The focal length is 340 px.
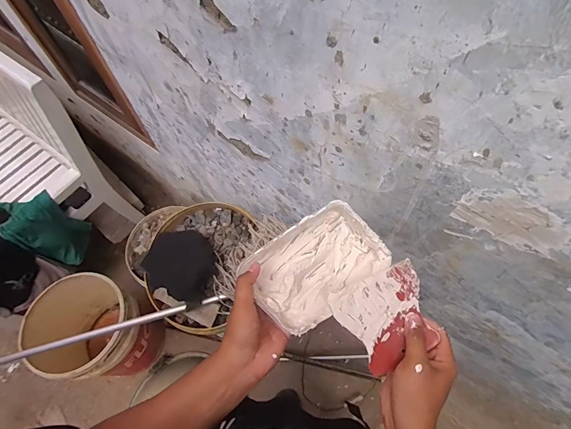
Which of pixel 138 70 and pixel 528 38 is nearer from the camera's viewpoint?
pixel 528 38

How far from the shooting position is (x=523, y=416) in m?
0.862

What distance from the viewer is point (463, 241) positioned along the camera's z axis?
49.0cm

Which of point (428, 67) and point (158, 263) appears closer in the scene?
point (428, 67)

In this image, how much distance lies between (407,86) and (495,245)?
254 millimetres

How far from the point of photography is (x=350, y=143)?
485 millimetres

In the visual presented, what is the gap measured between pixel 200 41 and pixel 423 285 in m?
0.600

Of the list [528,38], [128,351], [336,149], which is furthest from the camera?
[128,351]

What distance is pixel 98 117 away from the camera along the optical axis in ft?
4.938

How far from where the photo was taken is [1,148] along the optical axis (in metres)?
1.560

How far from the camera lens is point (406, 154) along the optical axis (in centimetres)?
43.3

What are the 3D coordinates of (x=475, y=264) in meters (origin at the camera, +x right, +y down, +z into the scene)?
(0.290, 0.076, 0.514)

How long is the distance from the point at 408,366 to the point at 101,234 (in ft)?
5.307

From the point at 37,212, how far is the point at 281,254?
1106 millimetres

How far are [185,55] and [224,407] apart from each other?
0.560m

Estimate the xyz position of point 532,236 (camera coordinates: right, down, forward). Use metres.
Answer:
(0.294, 0.026, 0.402)

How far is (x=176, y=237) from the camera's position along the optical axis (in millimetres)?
792

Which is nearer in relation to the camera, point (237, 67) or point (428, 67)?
point (428, 67)

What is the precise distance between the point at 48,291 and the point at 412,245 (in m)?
1.175

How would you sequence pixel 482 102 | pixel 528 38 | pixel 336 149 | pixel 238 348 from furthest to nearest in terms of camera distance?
pixel 336 149 → pixel 238 348 → pixel 482 102 → pixel 528 38

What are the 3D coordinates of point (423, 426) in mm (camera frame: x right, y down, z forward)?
(146, 224, 357)

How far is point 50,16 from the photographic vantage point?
182.3 centimetres

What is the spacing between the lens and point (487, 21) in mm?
268
